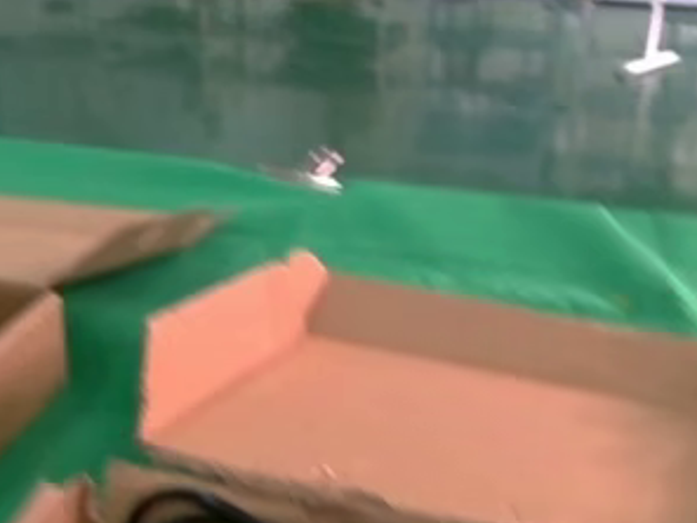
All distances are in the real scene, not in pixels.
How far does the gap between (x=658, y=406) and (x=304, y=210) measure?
1.026 feet

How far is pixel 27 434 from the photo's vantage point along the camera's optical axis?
439 millimetres

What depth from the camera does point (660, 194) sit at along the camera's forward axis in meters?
2.43

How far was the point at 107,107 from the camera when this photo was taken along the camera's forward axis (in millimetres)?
3095

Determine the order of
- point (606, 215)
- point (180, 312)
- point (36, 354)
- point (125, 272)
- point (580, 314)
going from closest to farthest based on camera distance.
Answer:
point (180, 312) → point (36, 354) → point (580, 314) → point (125, 272) → point (606, 215)

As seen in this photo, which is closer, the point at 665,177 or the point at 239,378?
the point at 239,378

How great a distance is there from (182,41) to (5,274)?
11.337 ft

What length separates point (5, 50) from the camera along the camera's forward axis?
368.9cm

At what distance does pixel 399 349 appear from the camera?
501 mm

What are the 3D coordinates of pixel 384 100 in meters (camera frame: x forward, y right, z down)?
(3.127, 0.123, -0.540)

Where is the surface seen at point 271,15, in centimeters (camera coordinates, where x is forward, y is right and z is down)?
(413.5, -33.7, -108.6)

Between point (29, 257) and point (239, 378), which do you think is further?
point (29, 257)

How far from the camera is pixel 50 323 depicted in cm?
45.1

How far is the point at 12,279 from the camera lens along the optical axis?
18.44 inches

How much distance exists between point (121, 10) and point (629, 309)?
159.40 inches

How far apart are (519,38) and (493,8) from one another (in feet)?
1.63

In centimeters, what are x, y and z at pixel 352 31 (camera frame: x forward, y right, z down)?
(388.7, 1.6, -95.4)

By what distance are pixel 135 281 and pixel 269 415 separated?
18.6 cm

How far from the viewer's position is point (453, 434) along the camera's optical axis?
0.41 m

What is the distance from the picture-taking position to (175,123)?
295.4cm

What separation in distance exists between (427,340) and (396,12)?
3.84 m

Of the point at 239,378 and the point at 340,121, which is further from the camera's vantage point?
the point at 340,121

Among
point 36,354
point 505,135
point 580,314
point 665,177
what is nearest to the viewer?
point 36,354
